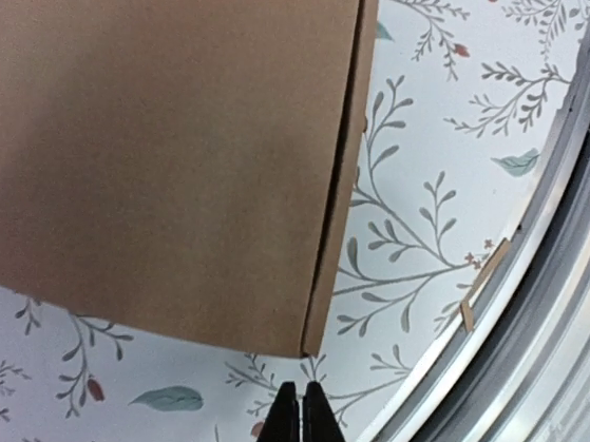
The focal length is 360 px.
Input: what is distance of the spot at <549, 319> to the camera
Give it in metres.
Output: Close to 0.138 metres.
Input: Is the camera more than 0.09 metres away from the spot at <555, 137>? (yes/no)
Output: Yes
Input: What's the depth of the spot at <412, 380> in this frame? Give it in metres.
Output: Somewhere near 0.149 metres.
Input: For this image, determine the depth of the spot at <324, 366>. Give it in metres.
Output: 0.130 metres or so.
